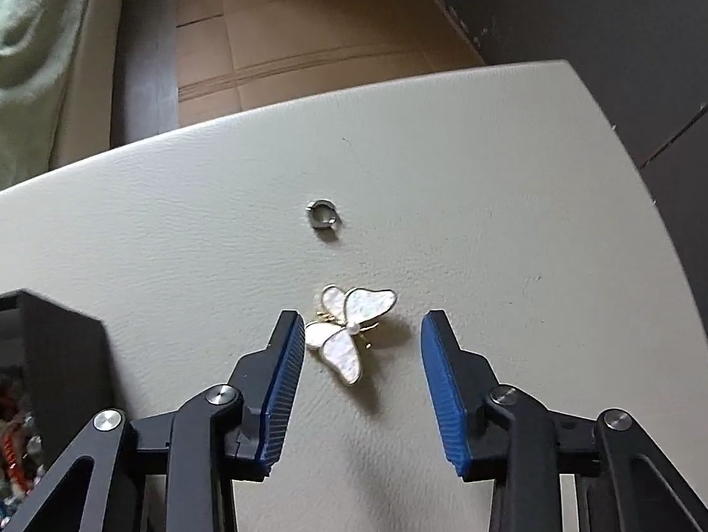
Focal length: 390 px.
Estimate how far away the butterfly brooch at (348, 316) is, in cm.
15.3
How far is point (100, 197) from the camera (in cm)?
16.1
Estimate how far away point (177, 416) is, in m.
0.069
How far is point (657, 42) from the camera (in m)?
0.392
